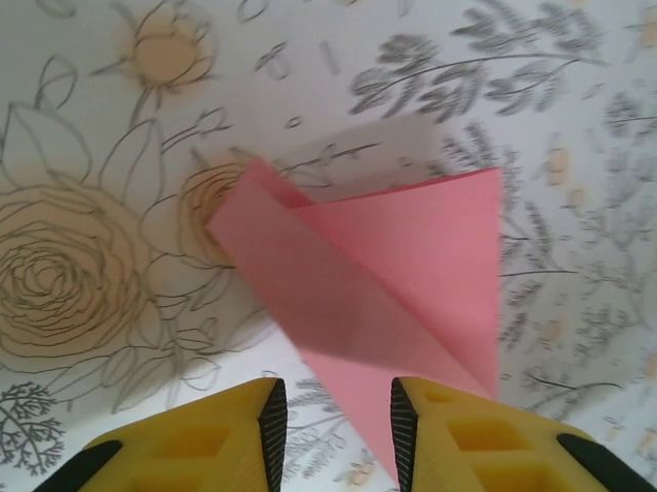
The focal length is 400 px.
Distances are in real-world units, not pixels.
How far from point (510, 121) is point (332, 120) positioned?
0.218 feet

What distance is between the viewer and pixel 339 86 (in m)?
0.11

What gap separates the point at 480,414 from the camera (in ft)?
0.23

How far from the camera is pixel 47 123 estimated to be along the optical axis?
8.1 centimetres

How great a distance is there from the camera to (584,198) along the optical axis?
0.16 m

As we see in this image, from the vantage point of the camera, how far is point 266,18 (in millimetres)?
95

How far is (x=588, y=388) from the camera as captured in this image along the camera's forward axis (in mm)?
186

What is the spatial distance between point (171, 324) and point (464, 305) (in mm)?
87

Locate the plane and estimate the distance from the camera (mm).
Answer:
(411, 268), 118 mm

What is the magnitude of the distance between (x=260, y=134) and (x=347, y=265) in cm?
4.0

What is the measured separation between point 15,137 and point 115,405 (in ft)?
0.21

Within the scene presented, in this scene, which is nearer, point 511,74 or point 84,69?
point 84,69

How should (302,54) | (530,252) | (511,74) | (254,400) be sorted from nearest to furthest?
(254,400) < (302,54) < (511,74) < (530,252)

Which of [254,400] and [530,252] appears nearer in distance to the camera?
[254,400]

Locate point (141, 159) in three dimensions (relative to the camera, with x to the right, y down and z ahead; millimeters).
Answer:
(-42, -19, 90)

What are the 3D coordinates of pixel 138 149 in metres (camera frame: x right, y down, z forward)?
(-0.042, -0.021, 0.089)

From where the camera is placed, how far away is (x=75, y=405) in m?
0.09

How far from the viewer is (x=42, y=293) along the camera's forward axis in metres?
0.09
